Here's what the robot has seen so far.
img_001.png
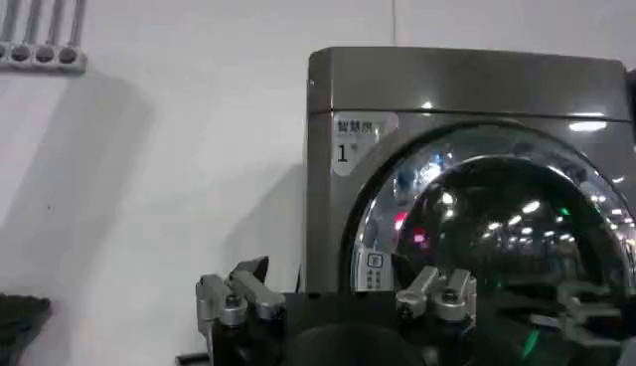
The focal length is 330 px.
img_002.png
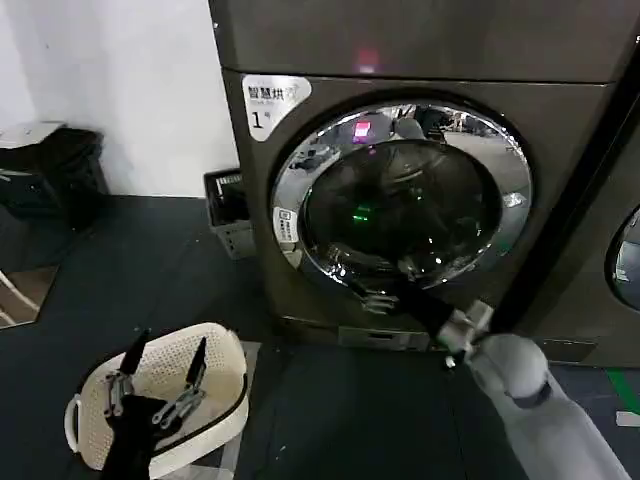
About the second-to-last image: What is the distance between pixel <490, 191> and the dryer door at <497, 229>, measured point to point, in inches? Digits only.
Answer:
3.0
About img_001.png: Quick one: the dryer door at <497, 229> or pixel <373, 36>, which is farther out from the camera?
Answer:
pixel <373, 36>
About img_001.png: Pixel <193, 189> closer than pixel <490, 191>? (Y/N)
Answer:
N.
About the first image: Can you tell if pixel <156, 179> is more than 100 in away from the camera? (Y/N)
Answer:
N.
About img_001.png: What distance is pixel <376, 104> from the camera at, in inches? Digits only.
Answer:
24.7
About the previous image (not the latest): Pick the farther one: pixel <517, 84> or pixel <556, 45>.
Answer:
pixel <556, 45>
